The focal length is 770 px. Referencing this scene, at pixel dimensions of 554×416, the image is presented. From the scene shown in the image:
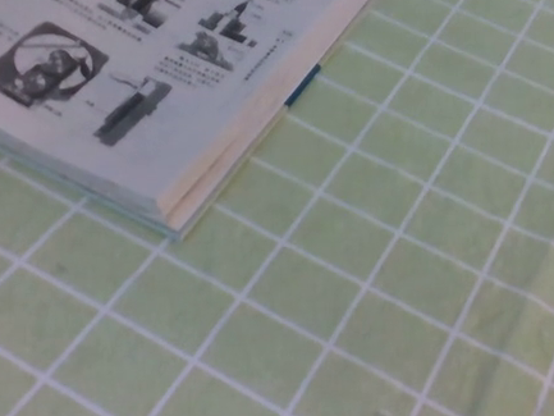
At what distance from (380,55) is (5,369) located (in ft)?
0.91

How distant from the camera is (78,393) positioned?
32.6 cm

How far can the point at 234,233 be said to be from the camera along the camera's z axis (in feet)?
1.25

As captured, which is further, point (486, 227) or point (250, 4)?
point (250, 4)

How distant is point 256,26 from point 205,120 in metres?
0.08

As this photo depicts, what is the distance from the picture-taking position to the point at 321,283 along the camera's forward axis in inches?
14.49

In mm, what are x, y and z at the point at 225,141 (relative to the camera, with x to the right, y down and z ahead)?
(-27, -35, 406)

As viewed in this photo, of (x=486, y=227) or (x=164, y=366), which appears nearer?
(x=164, y=366)

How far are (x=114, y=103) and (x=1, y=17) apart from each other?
0.09m

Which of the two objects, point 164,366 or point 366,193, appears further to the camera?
point 366,193

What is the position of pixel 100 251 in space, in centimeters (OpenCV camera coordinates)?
(-8.3, 2.0, 37.0)

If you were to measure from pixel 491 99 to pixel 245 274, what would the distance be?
0.20 meters

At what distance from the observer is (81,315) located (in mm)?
349

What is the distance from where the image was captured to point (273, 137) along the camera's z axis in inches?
16.68

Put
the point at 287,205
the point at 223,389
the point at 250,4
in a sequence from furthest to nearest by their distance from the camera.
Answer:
1. the point at 250,4
2. the point at 287,205
3. the point at 223,389

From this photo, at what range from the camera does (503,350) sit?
354 millimetres

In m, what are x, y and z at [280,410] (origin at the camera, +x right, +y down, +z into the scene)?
(0.002, 0.085, 0.327)

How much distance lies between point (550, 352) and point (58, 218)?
0.791 feet

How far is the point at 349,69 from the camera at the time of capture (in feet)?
1.52

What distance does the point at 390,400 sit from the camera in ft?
1.09

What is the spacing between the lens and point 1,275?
1.174ft

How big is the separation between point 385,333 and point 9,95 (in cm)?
22.8

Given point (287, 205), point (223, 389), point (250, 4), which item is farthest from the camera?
point (250, 4)
